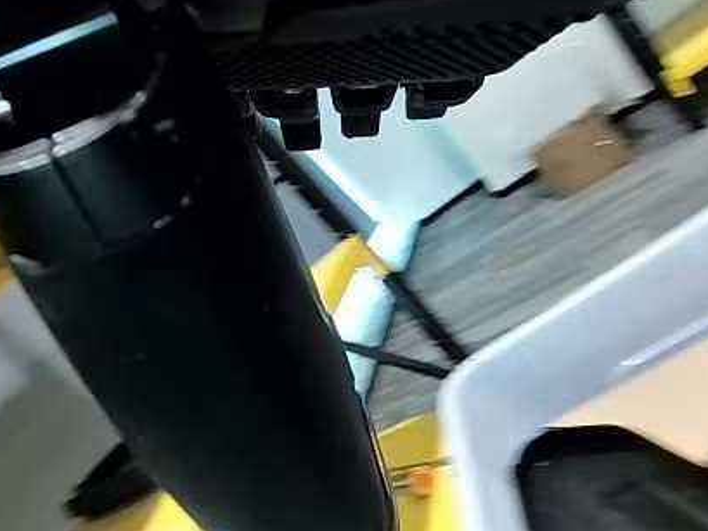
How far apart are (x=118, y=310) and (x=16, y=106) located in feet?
0.071

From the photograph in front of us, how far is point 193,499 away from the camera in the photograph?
0.070 metres

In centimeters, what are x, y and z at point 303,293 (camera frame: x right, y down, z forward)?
(-0.7, 0.3, 6.6)

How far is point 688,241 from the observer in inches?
15.74

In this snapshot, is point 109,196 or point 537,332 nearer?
point 109,196

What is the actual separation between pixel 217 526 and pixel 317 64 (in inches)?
2.62

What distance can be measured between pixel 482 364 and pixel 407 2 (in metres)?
0.432

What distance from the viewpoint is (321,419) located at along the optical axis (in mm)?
71

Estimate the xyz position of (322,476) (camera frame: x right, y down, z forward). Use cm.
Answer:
(-0.5, 3.0, 7.5)

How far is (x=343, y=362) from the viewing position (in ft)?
0.249

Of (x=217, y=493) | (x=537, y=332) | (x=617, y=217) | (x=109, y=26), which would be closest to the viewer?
(x=109, y=26)

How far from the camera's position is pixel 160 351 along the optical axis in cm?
5.6

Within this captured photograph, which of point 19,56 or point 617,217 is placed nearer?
point 19,56

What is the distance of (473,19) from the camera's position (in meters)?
0.058

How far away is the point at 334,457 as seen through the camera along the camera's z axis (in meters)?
0.076

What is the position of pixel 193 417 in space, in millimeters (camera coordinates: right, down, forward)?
(-19, 18, 61)

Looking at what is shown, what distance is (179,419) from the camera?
0.061m

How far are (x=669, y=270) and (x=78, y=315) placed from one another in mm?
443

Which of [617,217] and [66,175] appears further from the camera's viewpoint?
[617,217]

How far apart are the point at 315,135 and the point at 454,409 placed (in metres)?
0.374

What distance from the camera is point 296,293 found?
0.211 ft

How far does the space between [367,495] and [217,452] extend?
3.1 centimetres

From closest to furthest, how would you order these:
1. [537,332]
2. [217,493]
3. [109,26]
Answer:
[109,26]
[217,493]
[537,332]
